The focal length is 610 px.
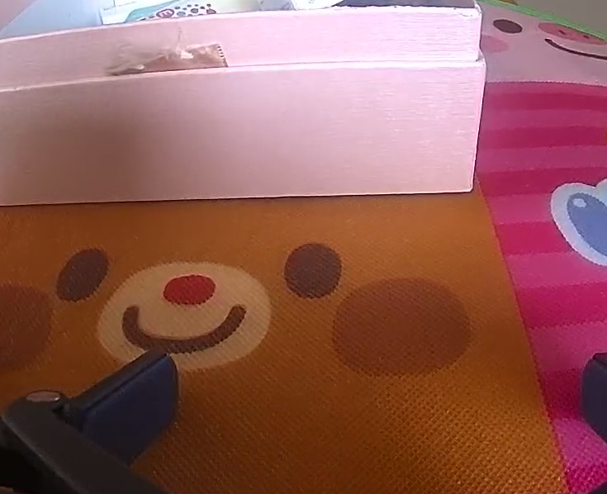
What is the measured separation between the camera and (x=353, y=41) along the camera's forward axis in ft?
0.58

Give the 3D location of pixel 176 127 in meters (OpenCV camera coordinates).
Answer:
(-0.043, -0.039, 0.199)

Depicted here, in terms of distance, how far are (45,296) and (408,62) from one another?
0.450ft

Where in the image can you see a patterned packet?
[184,11]

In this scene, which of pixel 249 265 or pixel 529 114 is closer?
pixel 249 265

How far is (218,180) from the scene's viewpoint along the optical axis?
0.696 feet

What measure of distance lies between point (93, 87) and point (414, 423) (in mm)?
143

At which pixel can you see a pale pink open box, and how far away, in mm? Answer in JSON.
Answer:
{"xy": [222, 135], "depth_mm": 200}

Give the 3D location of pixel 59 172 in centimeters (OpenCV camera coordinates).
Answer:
(-9.0, -2.6, 21.3)

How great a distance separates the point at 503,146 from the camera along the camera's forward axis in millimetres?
229

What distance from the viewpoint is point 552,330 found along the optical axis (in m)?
0.16

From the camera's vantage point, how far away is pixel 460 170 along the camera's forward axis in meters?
0.20

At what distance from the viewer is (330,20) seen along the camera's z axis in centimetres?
17.4

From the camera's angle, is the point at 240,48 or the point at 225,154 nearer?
the point at 240,48

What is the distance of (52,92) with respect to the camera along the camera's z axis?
19.1 cm

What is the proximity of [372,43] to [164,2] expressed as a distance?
0.695 ft

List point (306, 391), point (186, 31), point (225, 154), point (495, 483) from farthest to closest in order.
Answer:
point (225, 154) → point (186, 31) → point (306, 391) → point (495, 483)

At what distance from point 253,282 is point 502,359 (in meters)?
0.08

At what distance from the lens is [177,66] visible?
185 mm
